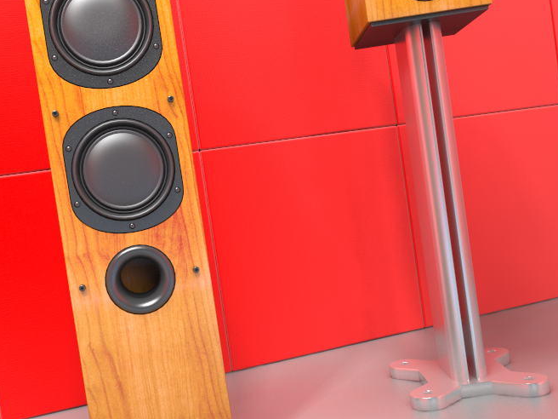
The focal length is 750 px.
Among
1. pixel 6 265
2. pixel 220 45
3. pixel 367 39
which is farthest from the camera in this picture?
pixel 220 45

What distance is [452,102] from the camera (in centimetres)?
190

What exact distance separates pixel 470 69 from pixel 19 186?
1.13 metres

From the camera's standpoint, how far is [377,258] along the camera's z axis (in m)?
1.82

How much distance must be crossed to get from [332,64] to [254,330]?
645 mm

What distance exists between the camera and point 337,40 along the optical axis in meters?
1.79

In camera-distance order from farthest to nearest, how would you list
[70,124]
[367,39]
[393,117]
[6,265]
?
[393,117], [6,265], [367,39], [70,124]

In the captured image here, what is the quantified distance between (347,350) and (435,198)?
572 millimetres

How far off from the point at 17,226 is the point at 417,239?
94 centimetres

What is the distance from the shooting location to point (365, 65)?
1.81 m

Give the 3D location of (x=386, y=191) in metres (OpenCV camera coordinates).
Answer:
(0.26, -0.04, 1.83)

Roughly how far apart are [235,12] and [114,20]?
670mm

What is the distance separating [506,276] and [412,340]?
357 millimetres

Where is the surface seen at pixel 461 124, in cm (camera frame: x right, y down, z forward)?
(45, -21, 191)

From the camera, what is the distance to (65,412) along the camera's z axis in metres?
1.53

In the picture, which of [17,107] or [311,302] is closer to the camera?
[17,107]

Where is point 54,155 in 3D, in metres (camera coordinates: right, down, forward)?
(-0.32, -0.08, 1.06)

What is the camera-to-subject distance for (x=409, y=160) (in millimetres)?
1854

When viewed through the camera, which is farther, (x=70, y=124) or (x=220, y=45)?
(x=220, y=45)

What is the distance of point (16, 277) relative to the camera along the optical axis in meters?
1.52

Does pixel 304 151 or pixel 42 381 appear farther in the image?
pixel 304 151

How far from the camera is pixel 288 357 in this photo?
1732mm

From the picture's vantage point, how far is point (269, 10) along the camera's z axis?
1727 mm
